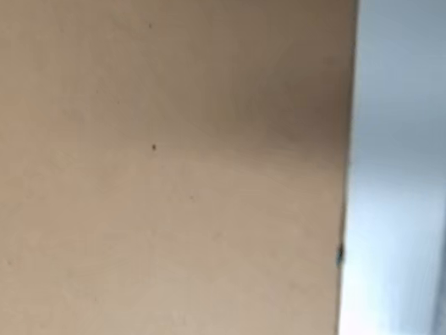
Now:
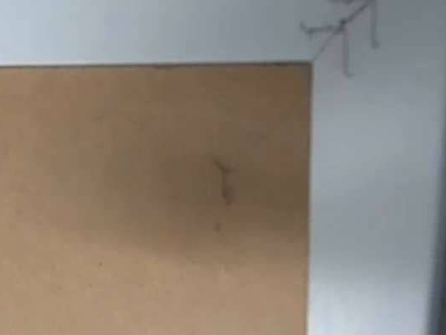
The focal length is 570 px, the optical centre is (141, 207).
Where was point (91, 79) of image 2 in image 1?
out of view
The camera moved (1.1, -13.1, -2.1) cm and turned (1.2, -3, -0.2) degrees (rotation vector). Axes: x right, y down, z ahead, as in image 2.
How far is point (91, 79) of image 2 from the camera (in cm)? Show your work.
Match in image 1: out of view, so can't triangulate
Depth: about 10.8 cm
